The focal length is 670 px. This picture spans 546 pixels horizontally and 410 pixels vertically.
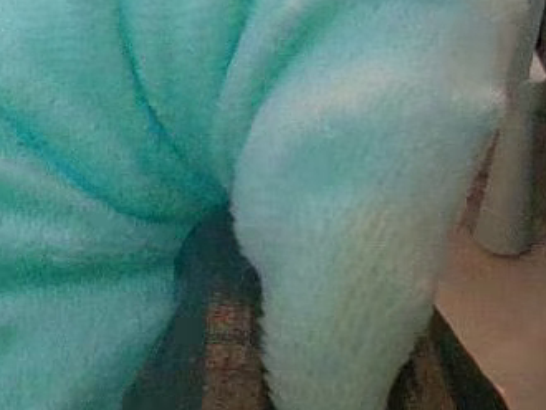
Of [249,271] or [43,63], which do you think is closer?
[249,271]

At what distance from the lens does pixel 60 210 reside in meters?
0.095

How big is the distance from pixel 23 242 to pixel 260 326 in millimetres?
45

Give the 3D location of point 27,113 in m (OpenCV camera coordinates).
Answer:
(-0.035, -0.013, 0.095)

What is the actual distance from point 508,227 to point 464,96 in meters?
1.084

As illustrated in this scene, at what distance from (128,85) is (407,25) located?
4.3 centimetres

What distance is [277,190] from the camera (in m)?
0.065

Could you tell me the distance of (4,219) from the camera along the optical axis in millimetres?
93

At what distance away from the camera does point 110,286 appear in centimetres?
9.6

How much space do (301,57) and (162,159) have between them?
33 mm

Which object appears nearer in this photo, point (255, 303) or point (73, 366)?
point (255, 303)

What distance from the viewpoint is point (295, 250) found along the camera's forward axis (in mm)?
62

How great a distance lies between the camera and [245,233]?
0.069 m

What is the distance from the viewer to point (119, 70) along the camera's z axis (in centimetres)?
9.3

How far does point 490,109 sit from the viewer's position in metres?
0.065

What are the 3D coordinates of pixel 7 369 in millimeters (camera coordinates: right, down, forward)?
(-35, 22, 86)

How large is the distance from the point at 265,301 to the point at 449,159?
2.1cm

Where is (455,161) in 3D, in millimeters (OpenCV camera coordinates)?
(17, -4, 63)

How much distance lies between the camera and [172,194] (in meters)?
0.098

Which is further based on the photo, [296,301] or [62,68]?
[62,68]
